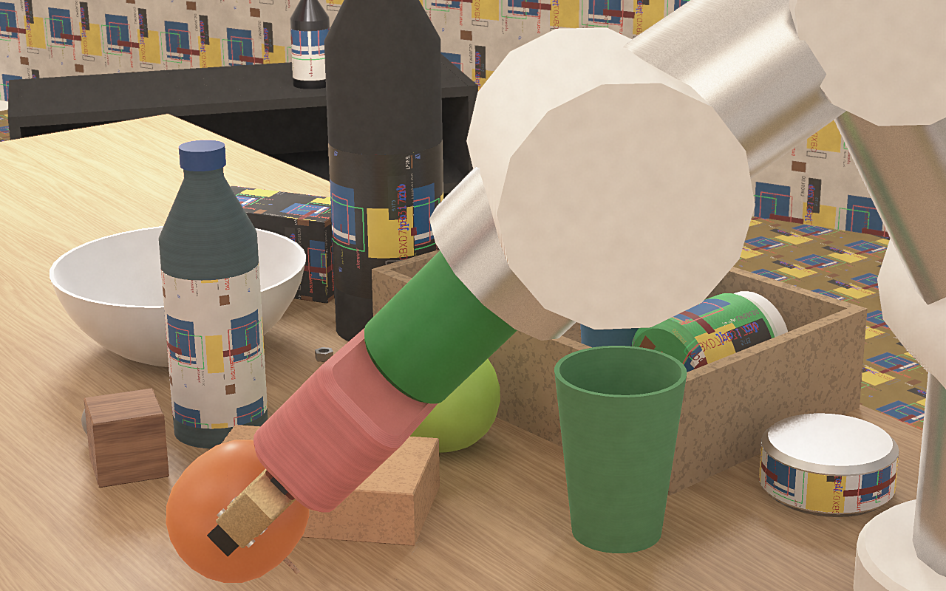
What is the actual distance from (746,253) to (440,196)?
295.0cm

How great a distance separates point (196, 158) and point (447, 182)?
181.9 centimetres

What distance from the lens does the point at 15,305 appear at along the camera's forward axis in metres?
1.368

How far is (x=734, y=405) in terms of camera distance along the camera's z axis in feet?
3.467

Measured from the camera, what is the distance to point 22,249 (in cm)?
150.6

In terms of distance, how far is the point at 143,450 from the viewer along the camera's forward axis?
3.453 feet

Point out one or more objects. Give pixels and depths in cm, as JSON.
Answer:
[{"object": "bottle", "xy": [211, 303], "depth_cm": 106.9}, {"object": "block", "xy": [126, 437], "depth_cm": 104.6}]

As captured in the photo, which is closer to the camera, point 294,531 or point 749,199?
point 749,199

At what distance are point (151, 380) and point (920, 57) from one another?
676 millimetres

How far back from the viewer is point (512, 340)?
1.115m

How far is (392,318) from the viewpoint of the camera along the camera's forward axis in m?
0.766

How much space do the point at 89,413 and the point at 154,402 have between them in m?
0.042

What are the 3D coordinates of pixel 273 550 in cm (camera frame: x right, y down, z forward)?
(-9.9, 12.7, 81.3)

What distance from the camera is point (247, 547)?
77.1 centimetres

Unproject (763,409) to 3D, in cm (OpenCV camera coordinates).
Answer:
(19.2, 7.5, 108.0)

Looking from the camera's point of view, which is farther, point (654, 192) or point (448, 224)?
point (448, 224)

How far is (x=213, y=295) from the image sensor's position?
3.500ft

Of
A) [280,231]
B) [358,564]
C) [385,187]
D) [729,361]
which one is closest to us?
[358,564]
